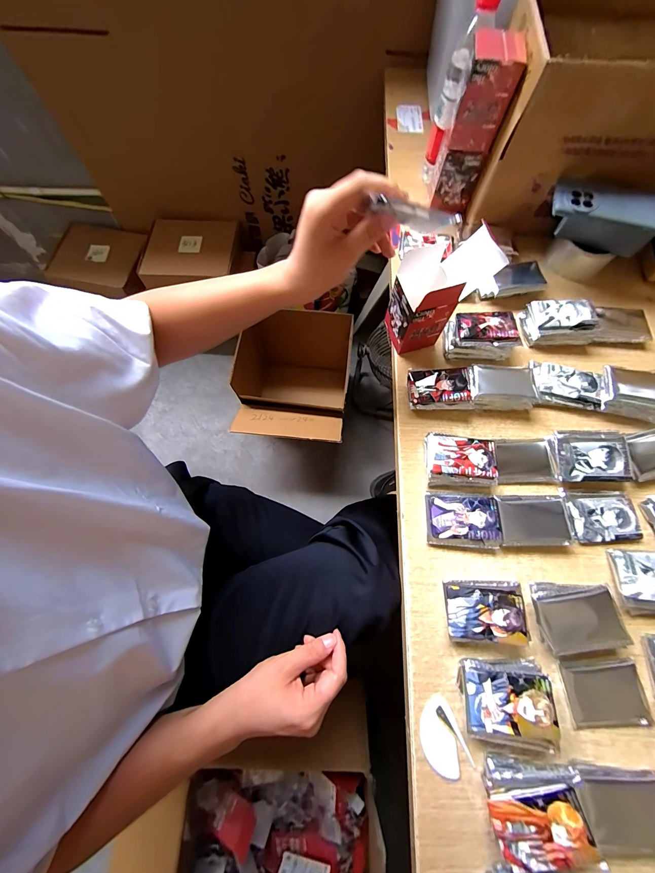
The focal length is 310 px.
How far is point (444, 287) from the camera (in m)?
0.392
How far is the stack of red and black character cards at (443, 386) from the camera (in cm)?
45.1
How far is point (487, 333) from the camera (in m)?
0.450
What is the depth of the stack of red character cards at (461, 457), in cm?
41.6
